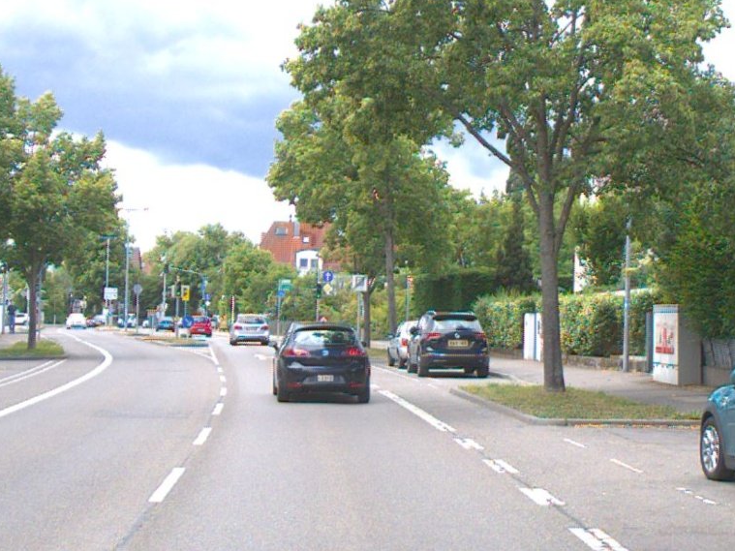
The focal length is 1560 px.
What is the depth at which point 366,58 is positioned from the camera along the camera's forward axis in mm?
25907

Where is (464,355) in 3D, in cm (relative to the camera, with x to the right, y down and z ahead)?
(250, 198, 4024)

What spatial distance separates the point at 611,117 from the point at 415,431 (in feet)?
25.1

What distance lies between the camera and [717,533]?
37.4 ft

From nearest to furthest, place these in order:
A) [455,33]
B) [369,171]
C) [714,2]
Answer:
[714,2] < [455,33] < [369,171]

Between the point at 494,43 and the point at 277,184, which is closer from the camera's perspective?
the point at 494,43

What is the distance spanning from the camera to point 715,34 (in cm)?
2538

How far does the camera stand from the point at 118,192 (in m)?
54.0

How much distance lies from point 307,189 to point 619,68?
3364cm

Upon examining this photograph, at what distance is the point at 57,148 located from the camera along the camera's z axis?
55.0 m

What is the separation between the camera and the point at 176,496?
13633mm

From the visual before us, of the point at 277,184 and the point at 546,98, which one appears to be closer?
the point at 546,98

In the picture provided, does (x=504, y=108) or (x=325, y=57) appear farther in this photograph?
(x=504, y=108)

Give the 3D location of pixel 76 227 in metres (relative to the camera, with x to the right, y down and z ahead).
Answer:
(-9.97, -1.58, 53.83)

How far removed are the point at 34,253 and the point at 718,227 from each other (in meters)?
30.3

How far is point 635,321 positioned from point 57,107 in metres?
24.8

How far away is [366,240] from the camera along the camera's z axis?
55.8 m

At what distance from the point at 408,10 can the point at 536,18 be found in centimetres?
358

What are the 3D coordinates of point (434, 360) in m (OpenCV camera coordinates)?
(1.74, 2.10, 40.33)

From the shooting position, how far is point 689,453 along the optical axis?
17872 millimetres

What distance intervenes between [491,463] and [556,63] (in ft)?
35.5

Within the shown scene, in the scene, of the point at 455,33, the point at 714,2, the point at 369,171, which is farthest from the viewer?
the point at 369,171

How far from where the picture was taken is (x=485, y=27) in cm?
2721
